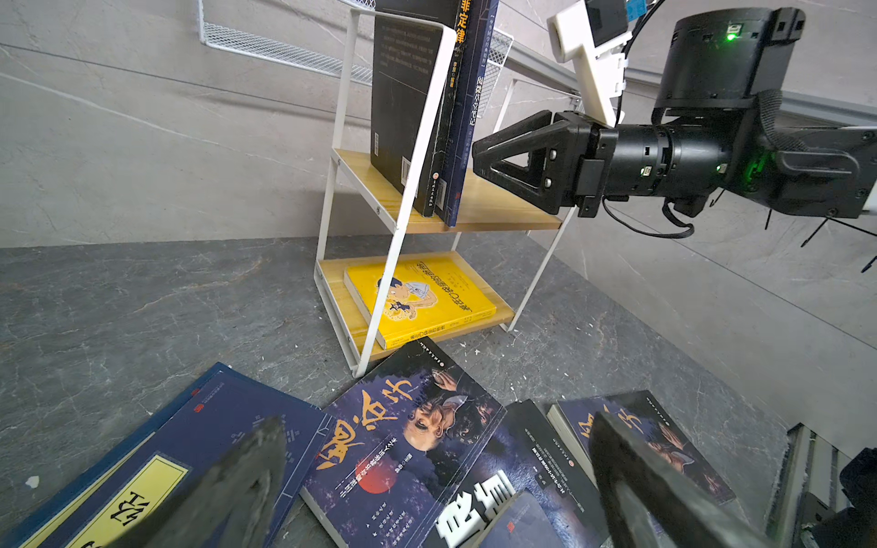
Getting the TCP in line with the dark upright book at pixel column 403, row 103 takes 3.5 cm to the left and 8.2 cm up.
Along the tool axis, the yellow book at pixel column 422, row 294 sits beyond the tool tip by 34.5 cm.
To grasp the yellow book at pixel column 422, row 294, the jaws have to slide left.
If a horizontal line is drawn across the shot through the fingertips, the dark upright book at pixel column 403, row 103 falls above it.
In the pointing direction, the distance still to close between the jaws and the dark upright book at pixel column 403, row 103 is 29.0 cm.
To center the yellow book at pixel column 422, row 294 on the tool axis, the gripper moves 2.3 cm to the left and 17.0 cm down.
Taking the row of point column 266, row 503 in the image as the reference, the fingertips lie above it.
